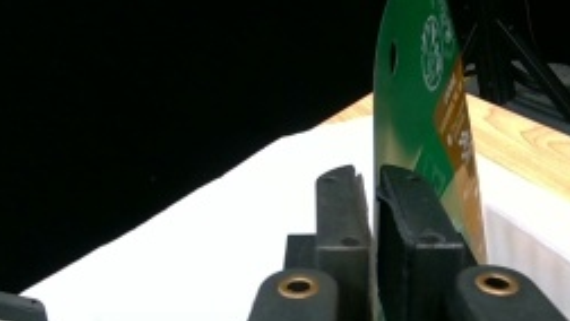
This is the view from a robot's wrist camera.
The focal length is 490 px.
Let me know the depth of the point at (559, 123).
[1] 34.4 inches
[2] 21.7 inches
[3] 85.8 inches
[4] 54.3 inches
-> [4]
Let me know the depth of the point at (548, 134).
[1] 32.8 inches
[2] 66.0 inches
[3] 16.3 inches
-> [3]
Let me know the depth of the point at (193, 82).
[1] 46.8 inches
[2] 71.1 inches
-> [1]
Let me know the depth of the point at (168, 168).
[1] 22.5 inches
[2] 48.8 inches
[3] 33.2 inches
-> [2]
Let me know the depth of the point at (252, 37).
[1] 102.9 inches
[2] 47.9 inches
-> [2]
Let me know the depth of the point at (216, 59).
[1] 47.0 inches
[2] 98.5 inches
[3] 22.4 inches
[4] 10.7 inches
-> [1]
